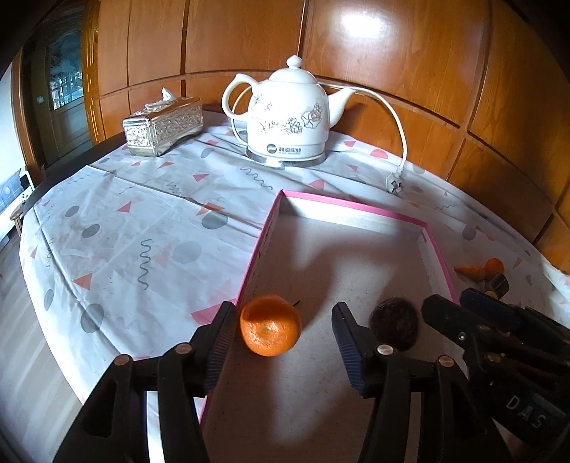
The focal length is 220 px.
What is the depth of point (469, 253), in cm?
25.1
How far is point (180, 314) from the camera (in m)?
0.156
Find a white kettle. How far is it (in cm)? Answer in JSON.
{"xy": [289, 119], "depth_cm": 29.6}
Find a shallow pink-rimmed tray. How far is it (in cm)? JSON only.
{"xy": [351, 207], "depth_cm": 24.1}
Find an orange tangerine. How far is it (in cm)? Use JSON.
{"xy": [270, 325], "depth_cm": 12.2}
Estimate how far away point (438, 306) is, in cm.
10.1
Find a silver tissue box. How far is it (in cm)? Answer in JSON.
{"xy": [162, 126], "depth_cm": 34.8}
